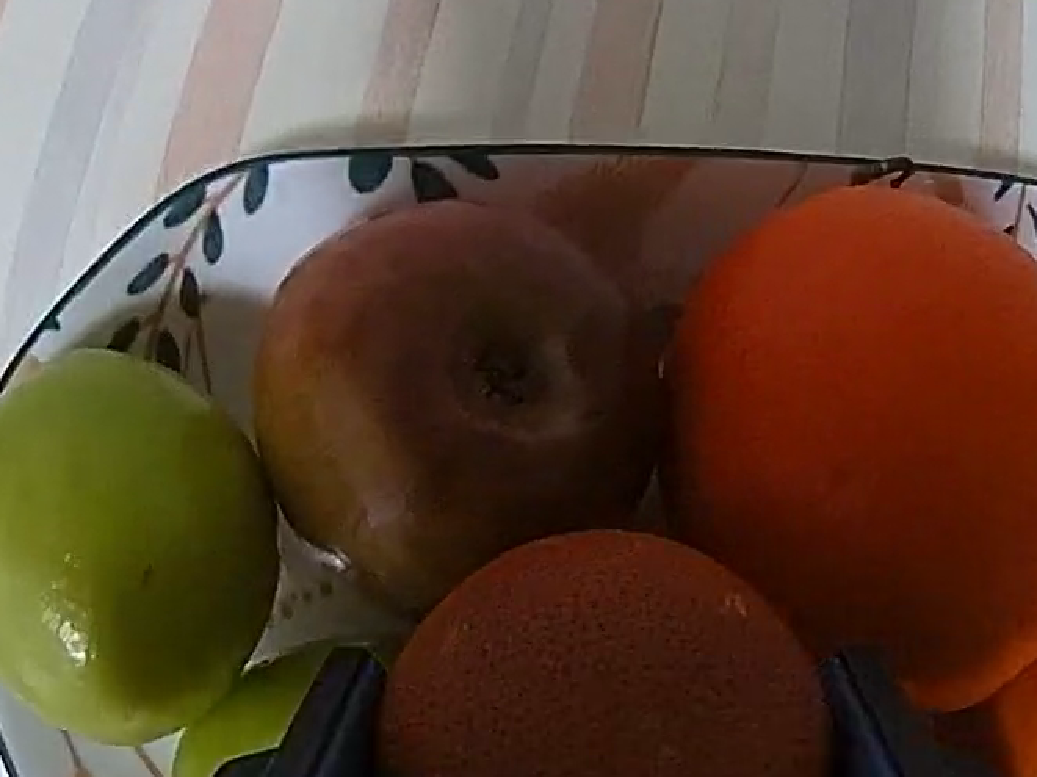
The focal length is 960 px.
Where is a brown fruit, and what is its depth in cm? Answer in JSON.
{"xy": [453, 393], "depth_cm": 12.4}
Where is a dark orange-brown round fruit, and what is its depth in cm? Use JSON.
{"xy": [602, 726], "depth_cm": 9.6}
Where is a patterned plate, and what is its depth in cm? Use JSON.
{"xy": [184, 289], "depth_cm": 16.1}
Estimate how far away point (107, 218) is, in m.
0.177
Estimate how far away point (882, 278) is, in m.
0.130
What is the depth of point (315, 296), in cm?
12.6
